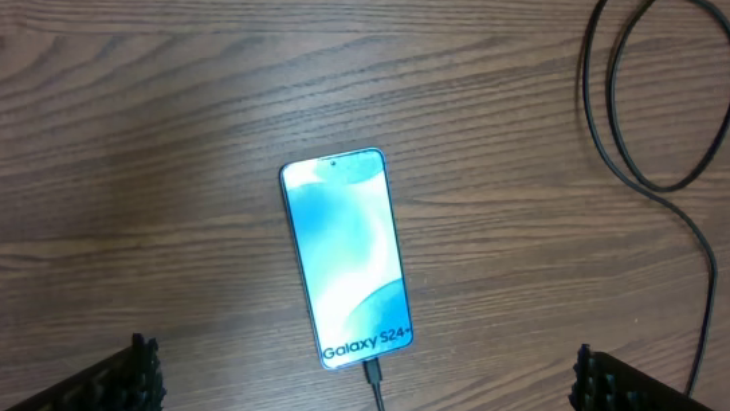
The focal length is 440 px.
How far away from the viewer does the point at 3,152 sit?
0.26 metres

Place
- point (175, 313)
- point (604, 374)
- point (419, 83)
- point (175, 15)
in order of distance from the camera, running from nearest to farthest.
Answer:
point (604, 374), point (175, 15), point (175, 313), point (419, 83)

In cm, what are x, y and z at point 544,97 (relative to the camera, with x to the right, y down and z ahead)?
(14.6, -8.8, 35.5)

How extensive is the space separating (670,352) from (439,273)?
0.28 metres

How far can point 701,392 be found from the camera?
0.45 metres

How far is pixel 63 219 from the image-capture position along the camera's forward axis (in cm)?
27.6

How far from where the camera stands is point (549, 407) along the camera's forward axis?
40.0 centimetres

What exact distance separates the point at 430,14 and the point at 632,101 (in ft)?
0.67

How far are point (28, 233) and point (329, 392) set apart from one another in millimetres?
233

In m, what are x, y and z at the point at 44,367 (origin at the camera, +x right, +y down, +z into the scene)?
(-0.210, 0.106, 0.284)

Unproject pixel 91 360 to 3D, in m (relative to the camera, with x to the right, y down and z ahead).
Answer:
(-0.184, 0.104, 0.291)

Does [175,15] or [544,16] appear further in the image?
[544,16]

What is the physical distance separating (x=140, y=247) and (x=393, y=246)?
17.5cm

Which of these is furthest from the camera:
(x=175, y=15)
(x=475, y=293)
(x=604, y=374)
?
(x=475, y=293)

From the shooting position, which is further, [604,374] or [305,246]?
[305,246]

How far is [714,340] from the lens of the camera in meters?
0.45

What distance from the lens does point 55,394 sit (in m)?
0.07

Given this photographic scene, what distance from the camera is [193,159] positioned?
11.46 inches

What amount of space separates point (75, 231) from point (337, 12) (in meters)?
0.23

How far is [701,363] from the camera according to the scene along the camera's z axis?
0.44m

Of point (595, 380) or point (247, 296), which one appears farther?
point (247, 296)

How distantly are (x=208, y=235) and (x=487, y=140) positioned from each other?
8.75 inches

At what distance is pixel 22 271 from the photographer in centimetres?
27.4
